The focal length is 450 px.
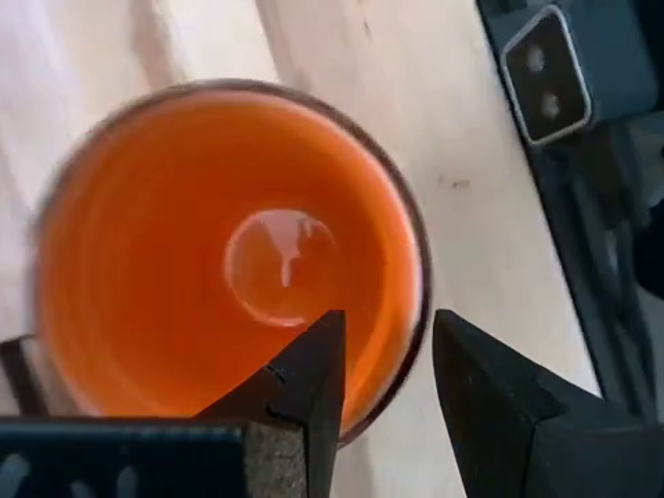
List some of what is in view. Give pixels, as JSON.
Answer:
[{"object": "orange mug", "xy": [227, 263]}]

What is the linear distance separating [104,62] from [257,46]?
2.69 inches

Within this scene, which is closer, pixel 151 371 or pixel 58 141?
pixel 151 371

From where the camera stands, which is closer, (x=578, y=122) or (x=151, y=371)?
(x=151, y=371)

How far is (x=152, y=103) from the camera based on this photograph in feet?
0.319

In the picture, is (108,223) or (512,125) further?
(512,125)

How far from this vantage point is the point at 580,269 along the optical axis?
196 mm

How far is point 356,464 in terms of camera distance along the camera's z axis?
19.8cm

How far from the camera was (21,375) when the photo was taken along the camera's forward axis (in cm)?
16.2

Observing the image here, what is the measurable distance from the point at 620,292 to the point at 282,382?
18.5 centimetres

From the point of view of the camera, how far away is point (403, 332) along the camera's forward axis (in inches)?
3.95

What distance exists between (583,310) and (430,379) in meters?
0.076

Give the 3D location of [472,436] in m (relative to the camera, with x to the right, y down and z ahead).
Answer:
(0.025, 0.034, 0.078)

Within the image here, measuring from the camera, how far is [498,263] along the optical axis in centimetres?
19.8

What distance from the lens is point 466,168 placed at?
199mm

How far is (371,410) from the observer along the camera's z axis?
9.9cm

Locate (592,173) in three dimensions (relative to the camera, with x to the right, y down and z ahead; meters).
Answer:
(0.102, -0.030, 0.170)

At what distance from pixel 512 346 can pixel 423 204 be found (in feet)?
0.248
